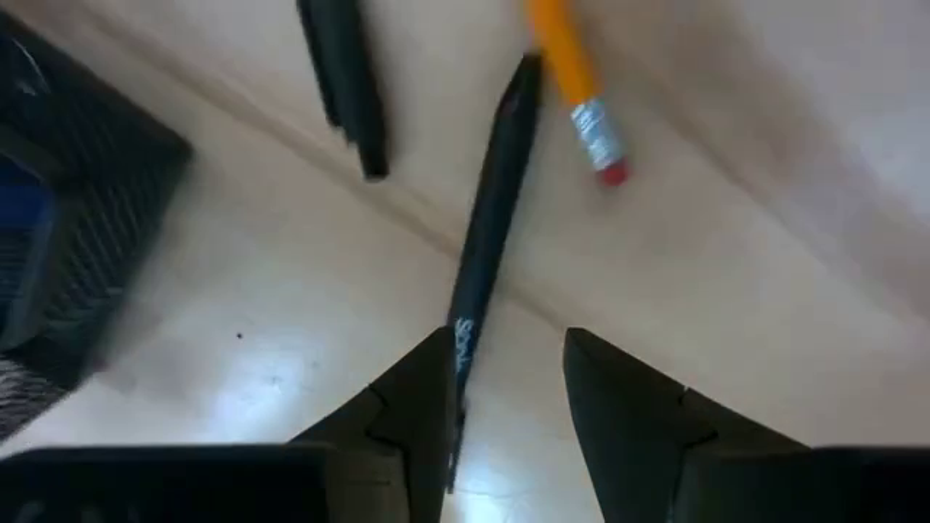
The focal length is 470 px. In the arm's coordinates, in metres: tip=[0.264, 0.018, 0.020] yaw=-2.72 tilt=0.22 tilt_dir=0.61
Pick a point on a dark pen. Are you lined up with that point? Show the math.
Dark pen: at (488, 262)
Where the gripper would land: (523, 305)
Error right in the picture ≈ -0.009 m
Error up in the picture ≈ 0.014 m
Picture right, in the arm's axes = (cos(yaw), sin(yaw)) = (cos(-2.72), sin(-2.72)) = (-0.912, -0.409)
Picture up, in the arm's axes = (-sin(yaw), cos(yaw)) = (0.409, -0.912)
Move = error right · picture right + error up · picture up = -0.009 · (-0.912, -0.409) + 0.014 · (0.409, -0.912) = (0.014, -0.009) m
Target = tip + move = (0.264, 0.018) + (0.014, -0.009) = (0.278, 0.009) m
Length of the move = √(0.014² + (-0.009)²) = 0.017 m
Lined up (within 0.02 m)? 0.017 < 0.02, so yes
